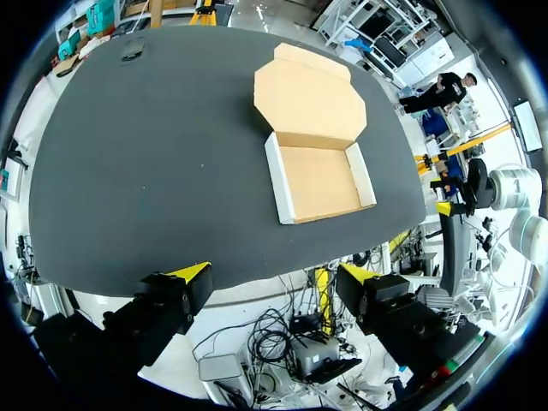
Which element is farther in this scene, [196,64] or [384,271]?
[384,271]

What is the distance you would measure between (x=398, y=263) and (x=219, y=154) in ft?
6.069

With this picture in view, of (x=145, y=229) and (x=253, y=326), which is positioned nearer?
(x=145, y=229)

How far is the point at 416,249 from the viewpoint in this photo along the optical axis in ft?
5.105

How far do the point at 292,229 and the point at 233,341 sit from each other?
0.886 metres

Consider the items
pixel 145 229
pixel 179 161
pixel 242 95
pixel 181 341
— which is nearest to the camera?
pixel 145 229

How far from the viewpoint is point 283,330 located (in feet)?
2.795

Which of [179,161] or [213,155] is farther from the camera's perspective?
[213,155]

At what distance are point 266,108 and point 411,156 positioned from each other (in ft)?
2.050

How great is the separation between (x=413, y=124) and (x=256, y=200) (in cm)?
391.8

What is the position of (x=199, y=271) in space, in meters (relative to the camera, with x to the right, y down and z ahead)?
(-0.042, 0.038, 0.087)

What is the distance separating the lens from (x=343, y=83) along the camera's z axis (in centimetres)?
30.6

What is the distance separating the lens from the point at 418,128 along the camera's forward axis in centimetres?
268.9

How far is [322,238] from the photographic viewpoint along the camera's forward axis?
1.019 ft

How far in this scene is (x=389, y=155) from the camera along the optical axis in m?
0.465

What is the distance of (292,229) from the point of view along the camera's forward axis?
293mm

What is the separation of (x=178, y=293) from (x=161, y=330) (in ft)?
0.066

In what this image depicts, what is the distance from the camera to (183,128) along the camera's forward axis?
0.840ft

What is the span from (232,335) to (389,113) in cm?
128.8

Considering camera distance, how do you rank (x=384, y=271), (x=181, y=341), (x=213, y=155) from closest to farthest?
(x=213, y=155)
(x=181, y=341)
(x=384, y=271)

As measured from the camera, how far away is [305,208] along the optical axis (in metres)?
0.305

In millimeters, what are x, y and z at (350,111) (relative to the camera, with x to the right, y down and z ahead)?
(157, -187, 322)

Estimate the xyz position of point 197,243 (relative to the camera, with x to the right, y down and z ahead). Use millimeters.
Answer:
(-110, 60, 233)
